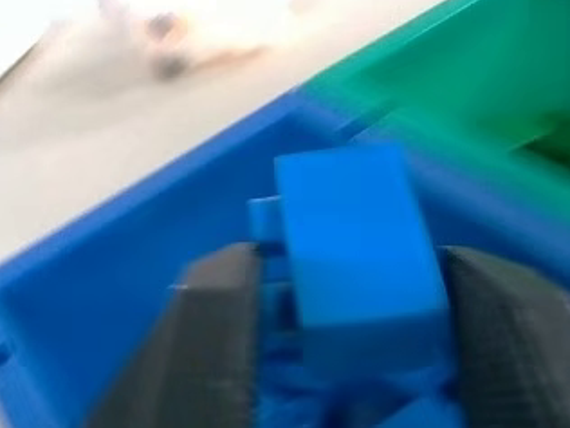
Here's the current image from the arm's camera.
Q1. Please tell me the depth of the point at column 385, row 150 as seen from the camera. [centimetres]
A1. 10.7

Q2. Please tell me the depth of the point at column 336, row 336 as seen from the camera. [centimetres]
A2. 9.1

Q3. Please tell me the depth of the point at column 74, row 259 as seen from the camera. [centimetres]
A3. 19.4

